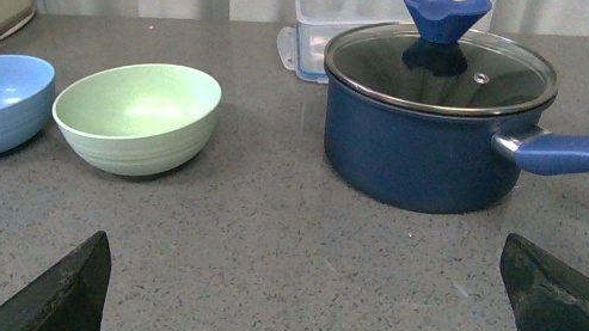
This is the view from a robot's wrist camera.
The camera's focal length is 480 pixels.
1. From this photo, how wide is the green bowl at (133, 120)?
12.2 centimeters
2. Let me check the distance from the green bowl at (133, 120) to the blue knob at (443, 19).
27.6 centimeters
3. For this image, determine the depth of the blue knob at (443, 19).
32.8 centimeters
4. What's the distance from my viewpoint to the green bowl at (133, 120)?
44.0 centimeters
